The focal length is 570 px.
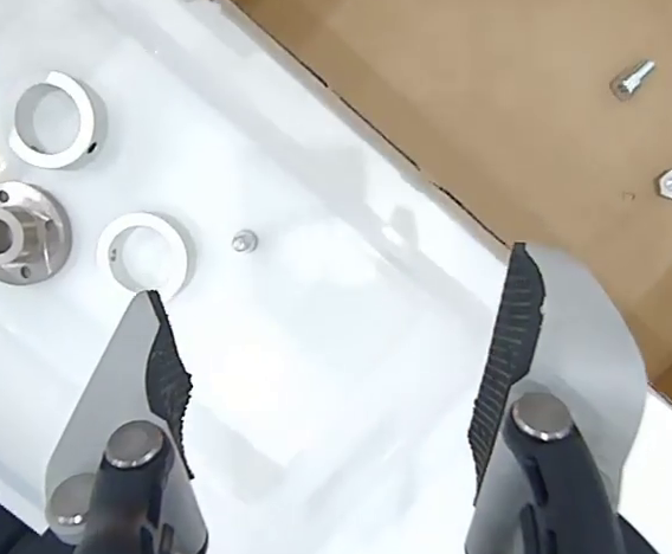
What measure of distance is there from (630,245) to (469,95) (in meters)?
0.119

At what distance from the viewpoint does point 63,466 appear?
0.091 meters

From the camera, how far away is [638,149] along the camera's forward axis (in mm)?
291

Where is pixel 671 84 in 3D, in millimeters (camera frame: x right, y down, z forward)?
(173, -101, 285)

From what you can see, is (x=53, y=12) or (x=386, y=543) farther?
(x=386, y=543)

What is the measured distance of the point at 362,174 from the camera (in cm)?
30.7

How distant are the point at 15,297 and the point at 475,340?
260mm

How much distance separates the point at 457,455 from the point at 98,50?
0.974ft

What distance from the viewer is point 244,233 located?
31.2 cm

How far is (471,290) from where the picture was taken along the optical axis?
0.310m

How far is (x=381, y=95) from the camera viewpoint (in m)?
0.298

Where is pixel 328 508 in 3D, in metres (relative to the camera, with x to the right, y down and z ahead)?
(-0.009, 0.139, 0.336)

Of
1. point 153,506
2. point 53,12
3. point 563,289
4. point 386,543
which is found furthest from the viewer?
point 386,543

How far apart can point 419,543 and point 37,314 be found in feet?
0.856

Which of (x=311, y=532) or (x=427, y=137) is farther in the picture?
(x=311, y=532)

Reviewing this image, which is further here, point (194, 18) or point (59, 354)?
point (59, 354)

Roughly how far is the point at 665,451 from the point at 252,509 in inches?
9.80

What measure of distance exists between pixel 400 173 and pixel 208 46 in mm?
119

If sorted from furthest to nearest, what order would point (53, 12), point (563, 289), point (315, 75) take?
point (53, 12)
point (315, 75)
point (563, 289)

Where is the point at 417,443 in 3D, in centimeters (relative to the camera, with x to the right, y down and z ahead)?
(4.3, 9.8, 32.7)

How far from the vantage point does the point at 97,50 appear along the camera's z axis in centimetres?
30.7

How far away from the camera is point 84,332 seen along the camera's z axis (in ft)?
1.086

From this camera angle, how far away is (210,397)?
1.087 ft
